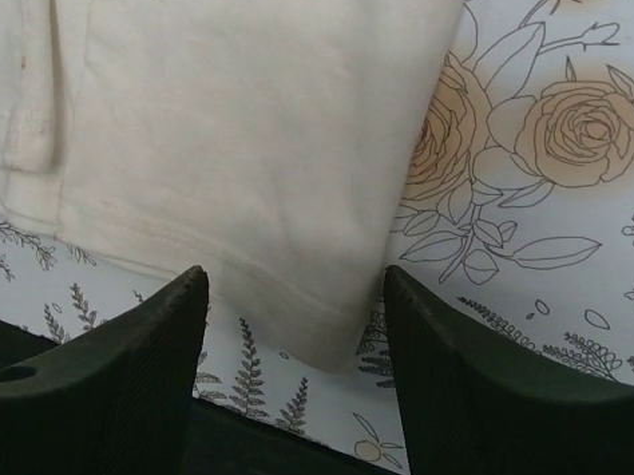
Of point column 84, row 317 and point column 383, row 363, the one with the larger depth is point column 84, row 317.
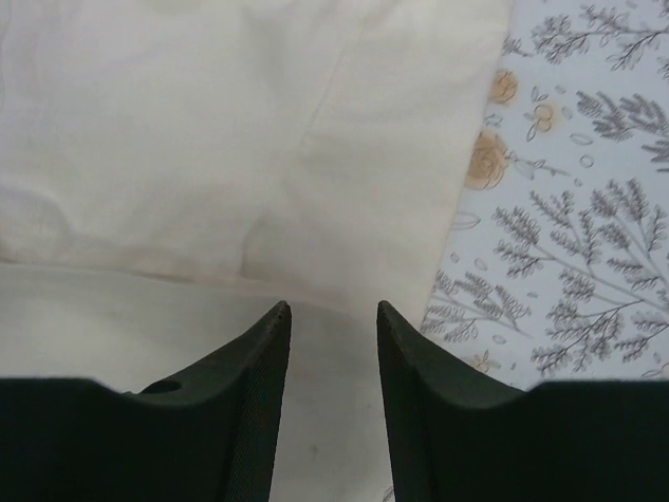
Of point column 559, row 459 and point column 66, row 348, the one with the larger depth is point column 66, row 348.
